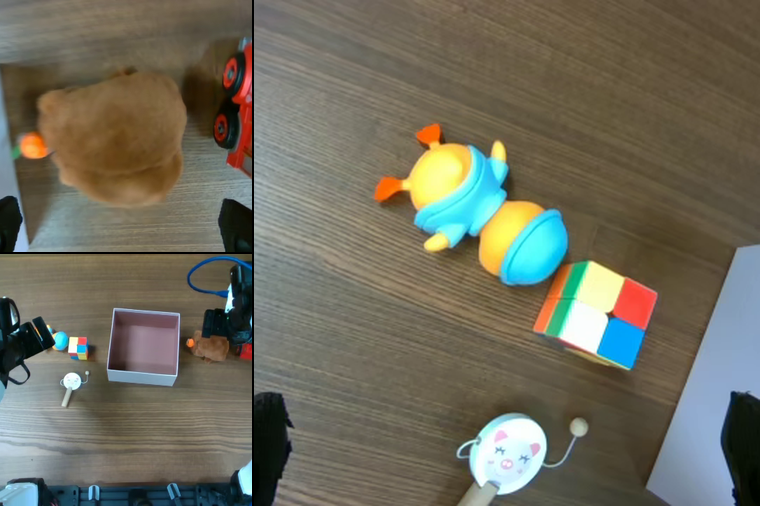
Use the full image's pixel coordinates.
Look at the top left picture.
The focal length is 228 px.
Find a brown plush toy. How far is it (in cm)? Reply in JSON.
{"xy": [115, 146], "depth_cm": 12.7}
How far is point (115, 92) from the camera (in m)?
0.132
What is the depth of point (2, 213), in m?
0.082
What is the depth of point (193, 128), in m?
0.204
